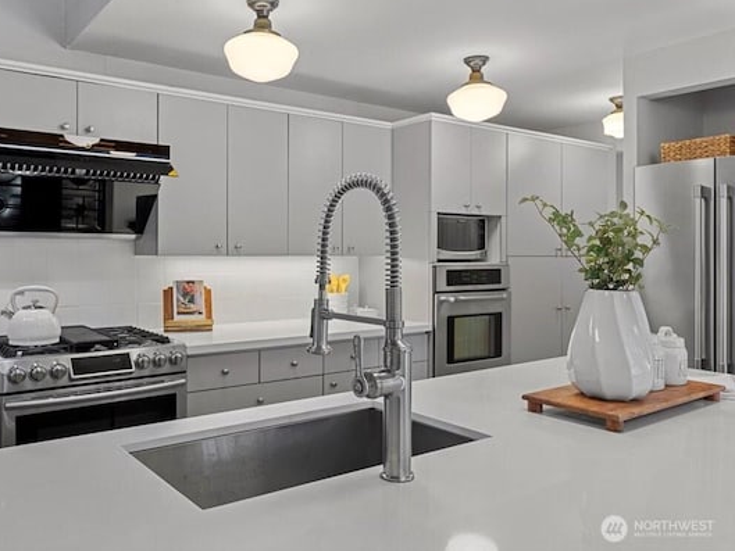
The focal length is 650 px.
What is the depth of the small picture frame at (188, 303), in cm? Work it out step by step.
Opposite edges: (187, 280), (187, 332)
True span ≈ 28.2 cm
Span in pixels = 332 - 280 = 52 px
Depth = focal length * true span / span in pixels = 650 * 28.2 / 52 = 352.5 cm
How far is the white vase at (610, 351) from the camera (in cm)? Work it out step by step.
Opposite edges: (610, 289), (610, 400)
True span ≈ 27.8 cm
Span in pixels = 400 - 289 = 111 px
Depth = focal length * true span / span in pixels = 650 * 27.8 / 111 = 162.8 cm
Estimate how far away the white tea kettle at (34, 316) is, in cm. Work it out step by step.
Opposite edges: (30, 285), (30, 347)
True span ≈ 26.0 cm
Span in pixels = 347 - 285 = 62 px
Depth = focal length * true span / span in pixels = 650 * 26.0 / 62 = 272.6 cm
